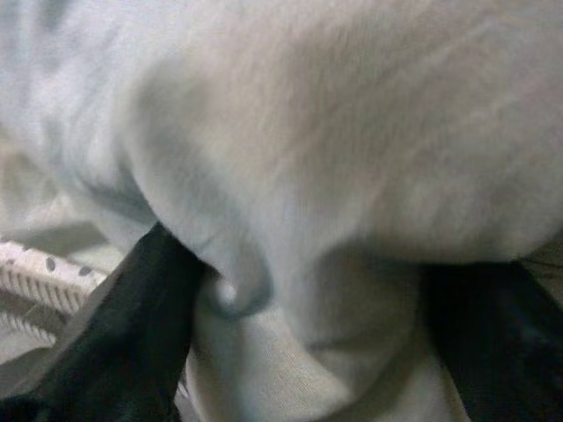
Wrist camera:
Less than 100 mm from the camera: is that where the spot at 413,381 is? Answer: Yes.
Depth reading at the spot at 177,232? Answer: 66 mm from the camera.
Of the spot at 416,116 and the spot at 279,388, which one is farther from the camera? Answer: Farther: the spot at 279,388
